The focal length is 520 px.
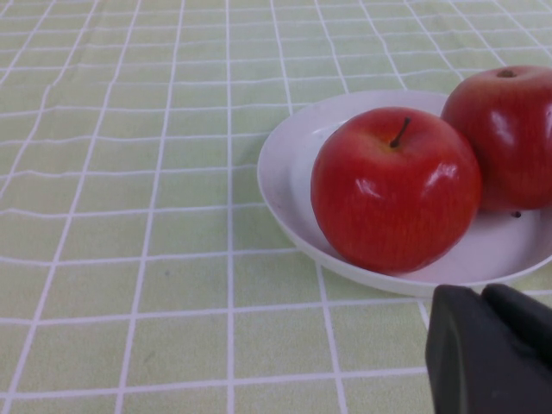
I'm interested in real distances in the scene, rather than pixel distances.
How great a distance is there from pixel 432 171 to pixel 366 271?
5.7cm

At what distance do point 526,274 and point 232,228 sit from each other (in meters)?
0.160

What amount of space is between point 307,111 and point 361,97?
0.044 meters

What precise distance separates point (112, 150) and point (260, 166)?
12.1 centimetres

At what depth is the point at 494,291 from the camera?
107 millimetres

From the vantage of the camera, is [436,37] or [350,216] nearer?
[350,216]

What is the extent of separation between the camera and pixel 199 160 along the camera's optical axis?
36.5cm

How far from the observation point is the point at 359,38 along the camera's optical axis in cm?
51.0

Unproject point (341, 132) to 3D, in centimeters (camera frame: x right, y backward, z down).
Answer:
(3.5, -26.7, -4.2)

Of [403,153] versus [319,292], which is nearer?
[403,153]

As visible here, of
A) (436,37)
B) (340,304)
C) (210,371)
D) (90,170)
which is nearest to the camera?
(210,371)

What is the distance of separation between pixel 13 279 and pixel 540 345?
0.275 metres

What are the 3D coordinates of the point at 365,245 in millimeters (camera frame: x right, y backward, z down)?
(45, -251, 15)

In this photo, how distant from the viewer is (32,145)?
383mm

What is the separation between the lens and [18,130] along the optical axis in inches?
15.69

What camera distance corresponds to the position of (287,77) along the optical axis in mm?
454

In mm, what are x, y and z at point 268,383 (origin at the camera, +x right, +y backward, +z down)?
(-2, -237, 77)

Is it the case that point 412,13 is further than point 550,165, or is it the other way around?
point 412,13

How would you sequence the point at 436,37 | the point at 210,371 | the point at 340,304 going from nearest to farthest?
1. the point at 210,371
2. the point at 340,304
3. the point at 436,37

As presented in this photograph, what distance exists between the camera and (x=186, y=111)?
0.415 meters

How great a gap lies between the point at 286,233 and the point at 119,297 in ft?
0.312

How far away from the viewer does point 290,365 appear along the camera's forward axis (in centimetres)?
24.4

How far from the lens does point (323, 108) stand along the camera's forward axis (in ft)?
1.248
